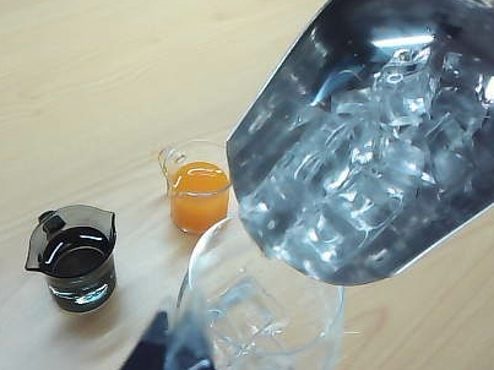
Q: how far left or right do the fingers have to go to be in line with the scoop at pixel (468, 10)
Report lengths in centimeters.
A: right 11.8 cm
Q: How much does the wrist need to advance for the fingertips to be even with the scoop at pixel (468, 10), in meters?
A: approximately 0.184 m
